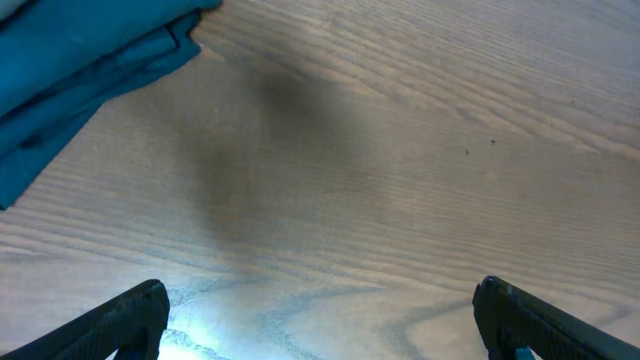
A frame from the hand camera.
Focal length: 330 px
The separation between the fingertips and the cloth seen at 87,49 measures 22 cm.
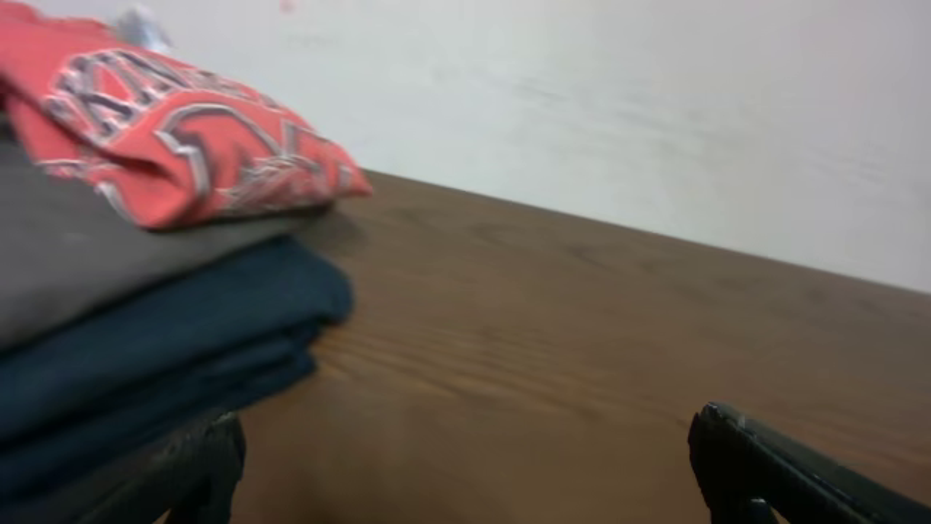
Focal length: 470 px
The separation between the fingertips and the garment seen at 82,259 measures 21 cm.
